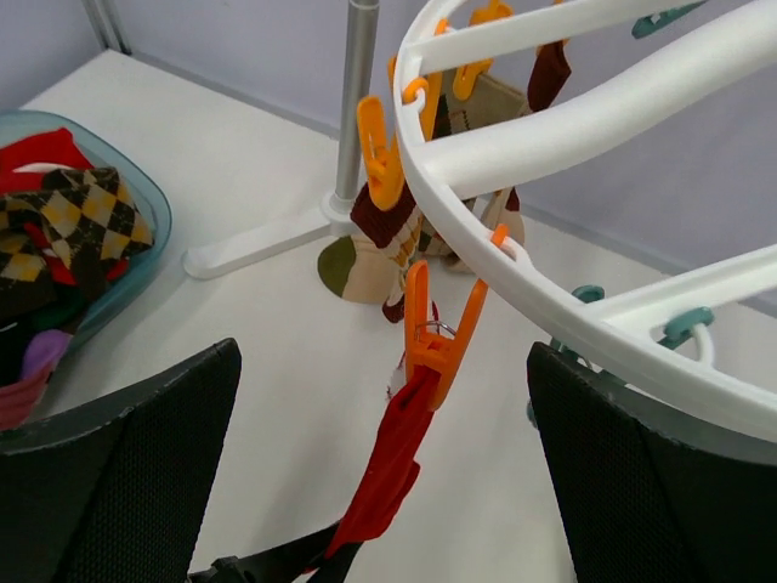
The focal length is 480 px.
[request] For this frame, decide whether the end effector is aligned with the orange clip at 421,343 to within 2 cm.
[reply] No
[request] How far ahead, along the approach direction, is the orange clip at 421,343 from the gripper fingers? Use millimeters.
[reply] 20 mm
